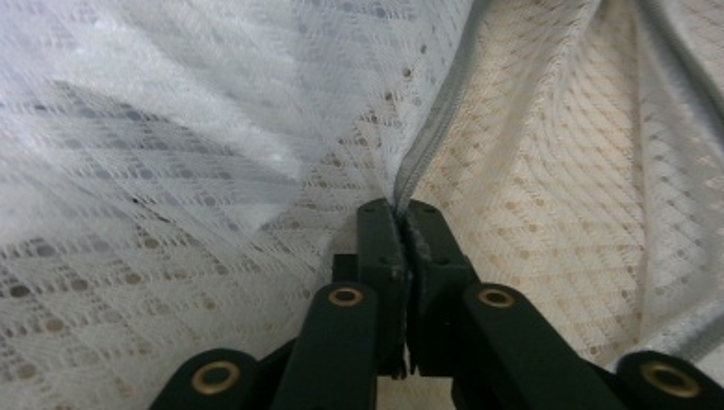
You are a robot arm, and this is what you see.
Which object lies further away from the lens, the spot at pixel (91, 184) or the spot at pixel (216, 67)?
Answer:
The spot at pixel (216, 67)
depth from camera for the spot at pixel (205, 34)
Give it in millimeters.
Answer:
Approx. 122 mm
which one closer to camera, the spot at pixel (177, 10) or the spot at pixel (444, 236)?
Answer:
The spot at pixel (444, 236)
what is distance of the spot at pixel (283, 271) to the camera
Give it in millimeters.
Answer:
Approx. 108 mm
